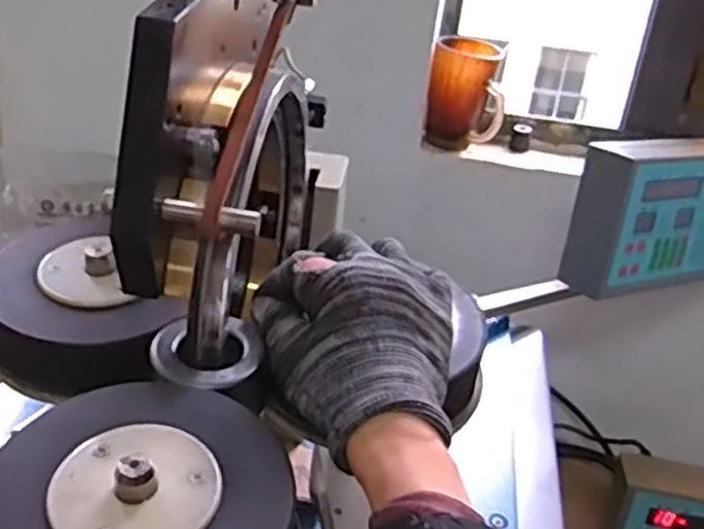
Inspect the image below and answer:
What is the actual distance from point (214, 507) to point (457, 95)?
689mm

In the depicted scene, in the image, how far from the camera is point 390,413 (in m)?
0.35

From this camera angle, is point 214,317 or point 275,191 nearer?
point 214,317

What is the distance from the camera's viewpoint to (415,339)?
0.38 metres

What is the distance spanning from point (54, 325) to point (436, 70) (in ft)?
2.03

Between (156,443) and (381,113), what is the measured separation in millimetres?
675

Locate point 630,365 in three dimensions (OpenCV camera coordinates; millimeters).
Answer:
(385, 140, 1103)

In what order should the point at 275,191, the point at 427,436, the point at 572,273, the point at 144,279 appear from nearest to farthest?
the point at 427,436 → the point at 144,279 → the point at 275,191 → the point at 572,273

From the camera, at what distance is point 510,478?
662 mm

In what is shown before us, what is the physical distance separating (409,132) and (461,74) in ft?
0.32

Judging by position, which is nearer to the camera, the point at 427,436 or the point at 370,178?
the point at 427,436

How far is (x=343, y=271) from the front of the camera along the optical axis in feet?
1.24

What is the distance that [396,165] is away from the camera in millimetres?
981

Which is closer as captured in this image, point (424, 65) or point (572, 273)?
point (572, 273)

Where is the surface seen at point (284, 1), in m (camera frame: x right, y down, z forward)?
(-0.040, -0.153, 0.461)

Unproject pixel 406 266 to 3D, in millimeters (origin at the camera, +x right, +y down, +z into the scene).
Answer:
(29, 1, 419)

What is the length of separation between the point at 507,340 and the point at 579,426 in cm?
30.6

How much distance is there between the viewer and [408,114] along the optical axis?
37.80 inches

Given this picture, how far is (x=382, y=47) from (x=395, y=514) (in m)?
0.71

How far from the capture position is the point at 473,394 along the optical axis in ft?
1.51

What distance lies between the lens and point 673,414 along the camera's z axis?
1139 millimetres

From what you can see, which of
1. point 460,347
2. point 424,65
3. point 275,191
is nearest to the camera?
point 460,347

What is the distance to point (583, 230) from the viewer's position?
31.82 inches
